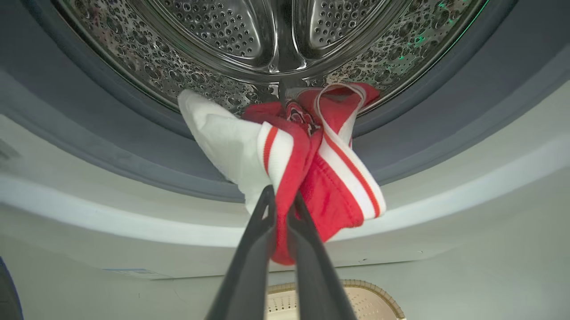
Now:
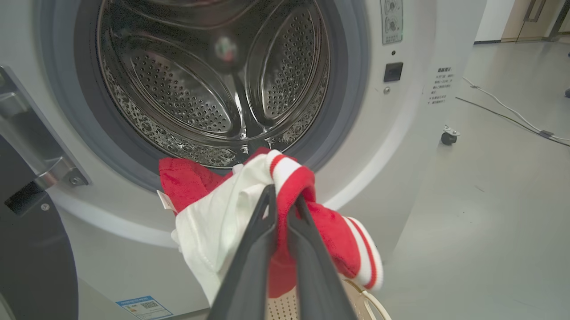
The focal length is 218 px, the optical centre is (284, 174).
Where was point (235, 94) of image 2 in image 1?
[272, 2]
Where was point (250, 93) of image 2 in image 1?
[296, 3]
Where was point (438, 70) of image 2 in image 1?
out of view
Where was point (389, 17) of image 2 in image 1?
out of view
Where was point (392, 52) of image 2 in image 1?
out of view
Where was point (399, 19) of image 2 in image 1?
out of view
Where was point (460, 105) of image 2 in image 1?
hidden
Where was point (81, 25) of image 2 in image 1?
out of view
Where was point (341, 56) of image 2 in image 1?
out of view
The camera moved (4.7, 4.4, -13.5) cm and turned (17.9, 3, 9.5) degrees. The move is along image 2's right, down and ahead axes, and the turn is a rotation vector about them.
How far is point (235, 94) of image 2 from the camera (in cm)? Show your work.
Match in image 1: (272, 2)
Lens distortion: too large to triangulate
Depth by eye ≈ 54.5 cm
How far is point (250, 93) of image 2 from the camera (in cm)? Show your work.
Match in image 1: (296, 3)
Lens distortion: too large to triangulate
Depth by eye ≈ 55.3 cm
